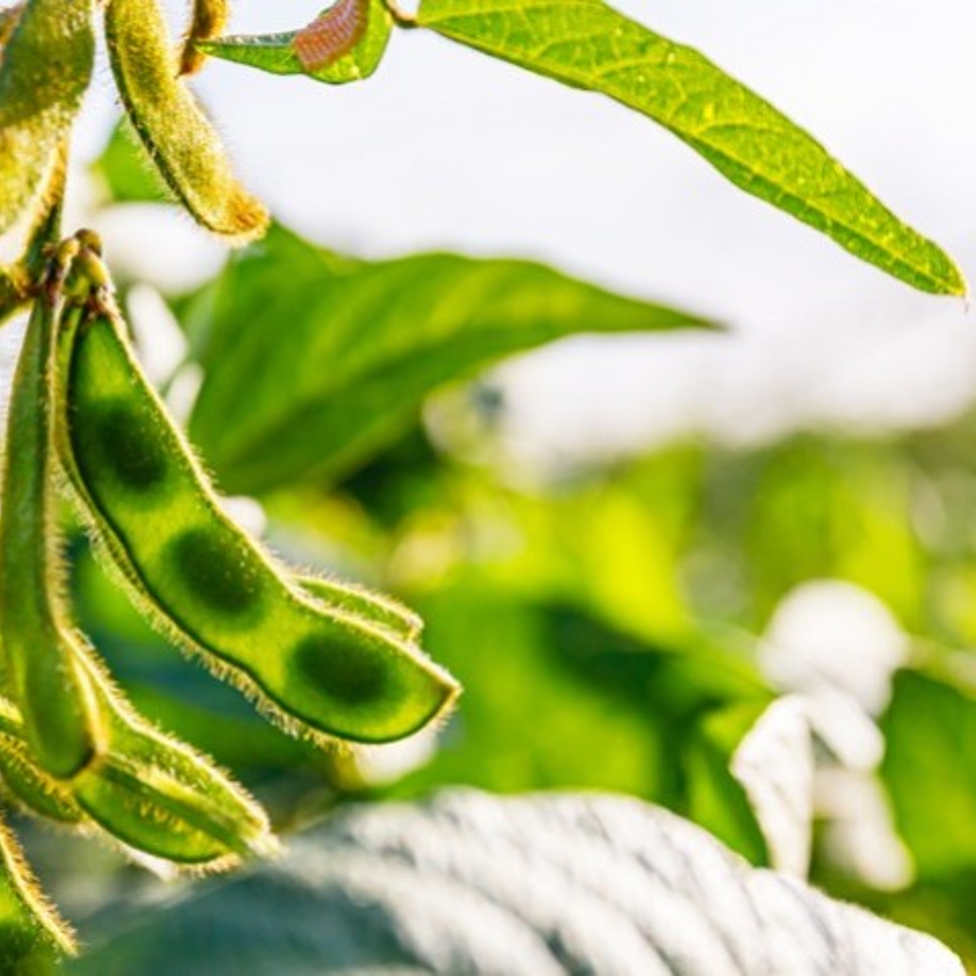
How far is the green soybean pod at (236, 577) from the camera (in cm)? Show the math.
Edge pixels: (75, 329), (441, 719)
Physical span ≈ 4.5 cm
Span in the image = √((441 − 75)² + (719 − 329)²) = 535 px
Focal length ≈ 3660 px
Distance from the camera = focal length × physical span ÷ span in the image = 3660 × 4.5 ÷ 535 = 30.8 cm
